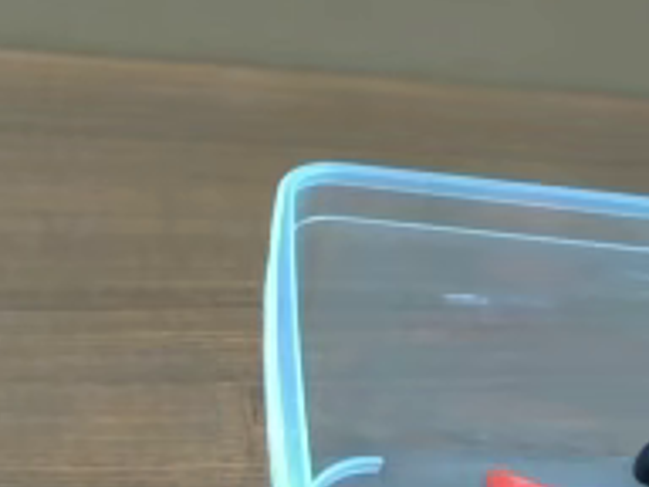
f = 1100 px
- depth of the point at (572, 76): 26.6 in.
- farther from viewpoint the point at (150, 356) vs the point at (116, 109): The point at (116, 109).
- Euclidean distance the point at (116, 109) to the point at (613, 143): 10.8 in.
- farther from camera (the point at (234, 49) vs the point at (397, 387)): The point at (234, 49).
- straight-line distance the point at (234, 49) to the point at (397, 387): 12.2 in.
- estimated depth of the point at (613, 143): 24.3 in.
